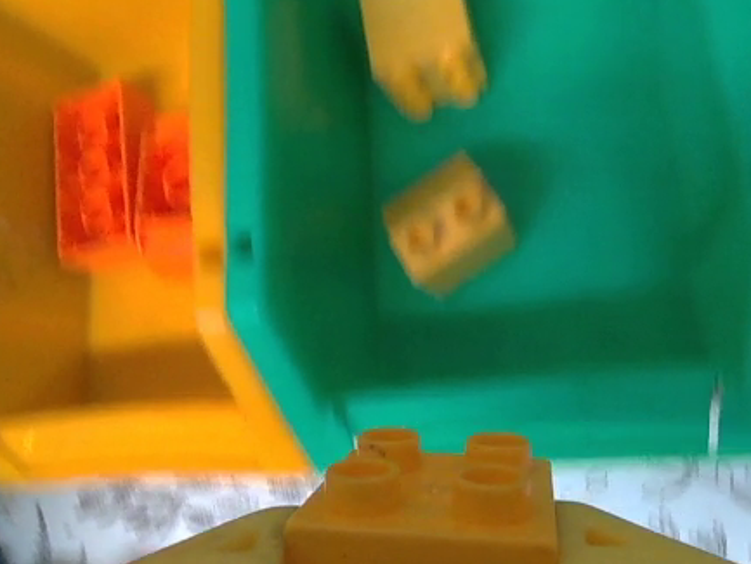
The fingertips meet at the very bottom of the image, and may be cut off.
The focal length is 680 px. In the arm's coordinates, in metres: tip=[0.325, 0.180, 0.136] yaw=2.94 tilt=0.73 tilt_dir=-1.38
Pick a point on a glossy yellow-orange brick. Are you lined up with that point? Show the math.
Glossy yellow-orange brick: at (422, 556)
Spot straight below the gripper: (417, 540)
Gap right in the image ≈ 0.009 m
Gap up in the image ≈ 0.002 m
Image right, in the arm's axes = (cos(yaw), sin(yaw)) = (cos(2.94), sin(2.94)) = (-0.980, 0.200)
Image up, in the arm's axes = (-sin(yaw), cos(yaw)) = (-0.200, -0.980)
Move = gap right × image right + gap up × image up = 0.009 × (-0.980, 0.200) + 0.002 × (-0.200, -0.980) = (-0.009, 0.000) m
Goal = tip + move = (0.325, 0.180) + (-0.009, 0.000) = (0.316, 0.180) m
Length of the move = √((-0.009)² + 0.000²) = 0.009 m
Lined up (within 0.02 m)? 0.009 < 0.02, so yes
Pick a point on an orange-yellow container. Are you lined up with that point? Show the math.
Orange-yellow container: at (47, 370)
Spot straight below the gripper: (417, 540)
Gap right in the image ≈ -0.170 m
Gap up in the image ≈ 0.040 m
Image right, in the arm's axes = (cos(yaw), sin(yaw)) = (cos(2.94), sin(2.94)) = (-0.980, 0.200)
Image up, in the arm's axes = (-sin(yaw), cos(yaw)) = (-0.200, -0.980)
Move = gap right × image right + gap up × image up = -0.170 × (-0.980, 0.200) + 0.040 × (-0.200, -0.980) = (0.159, -0.073) m
Goal = tip + move = (0.325, 0.180) + (0.159, -0.073) = (0.484, 0.107) m
Length of the move = √(0.159² + (-0.073)²) = 0.175 m
Lined up (within 0.02 m)? 0.175 ≥ 0.02, so no
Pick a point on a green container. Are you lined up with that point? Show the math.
Green container: at (633, 148)
Spot straight below the gripper: (417, 540)
Gap right in the image ≈ 0.034 m
Gap up in the image ≈ 0.100 m
Image right, in the arm's axes = (cos(yaw), sin(yaw)) = (cos(2.94), sin(2.94)) = (-0.980, 0.200)
Image up, in the arm's axes = (-sin(yaw), cos(yaw)) = (-0.200, -0.980)
Move = gap right × image right + gap up × image up = 0.034 × (-0.980, 0.200) + 0.100 × (-0.200, -0.980) = (-0.053, -0.091) m
Goal = tip + move = (0.325, 0.180) + (-0.053, -0.091) = (0.272, 0.089) m
Length of the move = √((-0.053)² + (-0.091)²) = 0.105 m
Lined up (within 0.02 m)? 0.105 ≥ 0.02, so no
